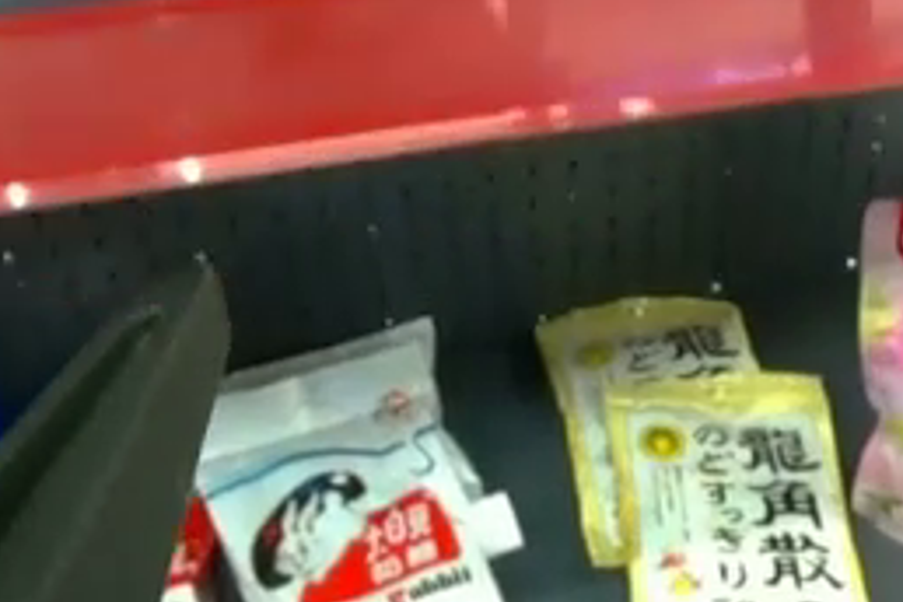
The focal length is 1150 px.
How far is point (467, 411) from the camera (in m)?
0.695
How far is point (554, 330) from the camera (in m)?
0.730
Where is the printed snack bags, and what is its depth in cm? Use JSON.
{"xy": [750, 519], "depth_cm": 62.0}
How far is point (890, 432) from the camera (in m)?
0.595
